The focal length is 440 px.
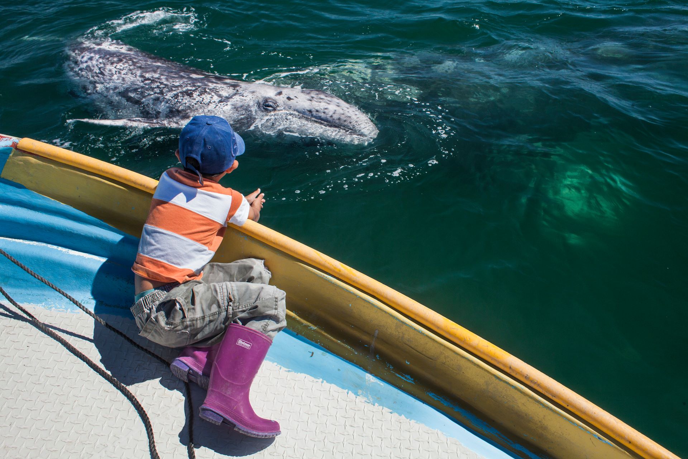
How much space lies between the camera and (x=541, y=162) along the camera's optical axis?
21.3 ft

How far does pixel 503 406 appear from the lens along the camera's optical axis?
298 centimetres

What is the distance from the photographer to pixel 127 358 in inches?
123

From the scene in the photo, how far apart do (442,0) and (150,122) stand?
8779 millimetres

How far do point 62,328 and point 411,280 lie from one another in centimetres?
315

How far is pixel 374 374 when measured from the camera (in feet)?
11.0

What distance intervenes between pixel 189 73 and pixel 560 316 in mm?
6995

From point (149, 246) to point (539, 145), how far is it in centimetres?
612

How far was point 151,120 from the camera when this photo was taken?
274 inches

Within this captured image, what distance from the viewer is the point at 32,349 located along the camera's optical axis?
10.2 ft

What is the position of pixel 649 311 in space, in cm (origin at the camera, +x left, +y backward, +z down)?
(-312, -445, 84)

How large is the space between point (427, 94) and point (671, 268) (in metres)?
5.03

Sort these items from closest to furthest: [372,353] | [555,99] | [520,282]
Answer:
[372,353] < [520,282] < [555,99]

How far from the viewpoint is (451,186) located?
19.5 ft

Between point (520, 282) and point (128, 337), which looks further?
point (520, 282)

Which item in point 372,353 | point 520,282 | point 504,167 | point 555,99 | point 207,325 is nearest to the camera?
point 207,325

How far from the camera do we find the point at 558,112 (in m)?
7.76

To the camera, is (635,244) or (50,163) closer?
(50,163)

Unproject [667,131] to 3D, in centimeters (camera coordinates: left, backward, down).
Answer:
(-531, -715, -161)

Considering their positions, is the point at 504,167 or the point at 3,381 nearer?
the point at 3,381

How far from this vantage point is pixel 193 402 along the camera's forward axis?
9.63ft

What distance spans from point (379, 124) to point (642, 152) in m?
4.06

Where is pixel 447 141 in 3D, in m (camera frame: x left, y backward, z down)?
(-1.63, -6.88, -1.40)
